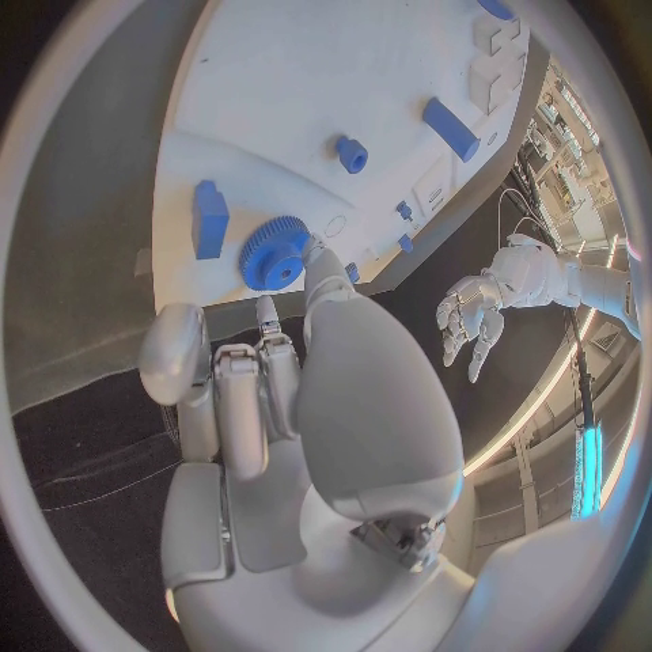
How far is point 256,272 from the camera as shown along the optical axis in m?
0.127

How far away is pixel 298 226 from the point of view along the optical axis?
0.122 m

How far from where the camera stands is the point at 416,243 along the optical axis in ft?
1.236

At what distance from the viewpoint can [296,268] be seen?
0.140 metres

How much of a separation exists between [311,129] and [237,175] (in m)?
0.040

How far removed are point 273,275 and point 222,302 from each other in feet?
0.205

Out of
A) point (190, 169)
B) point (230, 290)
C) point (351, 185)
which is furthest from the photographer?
point (230, 290)

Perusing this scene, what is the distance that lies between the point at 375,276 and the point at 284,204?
33.1cm

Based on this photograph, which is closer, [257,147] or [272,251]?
[257,147]

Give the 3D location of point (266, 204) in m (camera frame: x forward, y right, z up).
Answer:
(0.101, -0.032, 0.059)

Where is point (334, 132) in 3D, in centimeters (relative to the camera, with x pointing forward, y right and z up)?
(7.3, 0.8, 7.9)

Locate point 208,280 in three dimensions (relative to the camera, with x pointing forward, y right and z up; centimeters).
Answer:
(12.1, -8.3, 2.7)

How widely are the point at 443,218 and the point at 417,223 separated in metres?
0.141

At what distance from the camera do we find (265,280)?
0.127 meters

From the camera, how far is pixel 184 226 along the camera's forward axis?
7.5cm

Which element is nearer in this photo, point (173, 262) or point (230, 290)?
point (173, 262)

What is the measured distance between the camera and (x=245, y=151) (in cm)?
6.6

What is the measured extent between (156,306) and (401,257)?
44.7cm

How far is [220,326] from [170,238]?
12.4cm

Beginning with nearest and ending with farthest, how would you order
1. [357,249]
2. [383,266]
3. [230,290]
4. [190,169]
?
[190,169] → [230,290] → [357,249] → [383,266]

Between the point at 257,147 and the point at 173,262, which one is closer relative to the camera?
the point at 257,147

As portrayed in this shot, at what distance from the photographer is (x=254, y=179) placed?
0.268 ft

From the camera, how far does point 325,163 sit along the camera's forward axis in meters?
0.086
